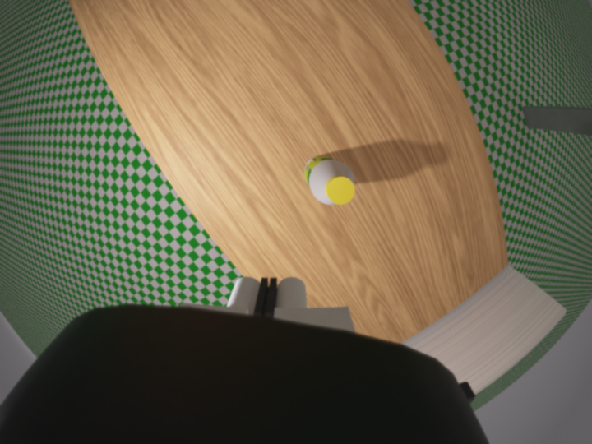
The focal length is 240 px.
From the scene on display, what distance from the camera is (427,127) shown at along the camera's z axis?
14.88 inches

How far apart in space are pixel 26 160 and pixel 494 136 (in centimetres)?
302.3

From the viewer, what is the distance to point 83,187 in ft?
3.313

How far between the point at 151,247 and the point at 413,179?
1251mm

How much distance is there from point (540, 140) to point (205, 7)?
1984 millimetres

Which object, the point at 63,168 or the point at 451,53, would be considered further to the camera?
the point at 63,168

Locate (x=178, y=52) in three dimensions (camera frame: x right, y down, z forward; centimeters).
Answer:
(-20.6, -29.7, 31.8)

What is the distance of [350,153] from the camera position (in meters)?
0.392

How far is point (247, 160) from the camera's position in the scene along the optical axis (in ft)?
1.281

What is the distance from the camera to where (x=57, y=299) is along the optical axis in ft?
4.180

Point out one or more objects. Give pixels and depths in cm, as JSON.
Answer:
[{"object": "bottle", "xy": [335, 185], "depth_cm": 24.9}]

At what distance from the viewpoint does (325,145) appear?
1.269 feet

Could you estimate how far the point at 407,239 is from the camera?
1.473ft

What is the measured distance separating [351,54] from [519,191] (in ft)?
5.176

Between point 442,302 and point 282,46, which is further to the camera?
point 442,302

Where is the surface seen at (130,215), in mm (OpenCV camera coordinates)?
(-875, -33, 1081)

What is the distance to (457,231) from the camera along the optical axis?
449 millimetres

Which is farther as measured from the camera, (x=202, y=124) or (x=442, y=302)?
(x=442, y=302)
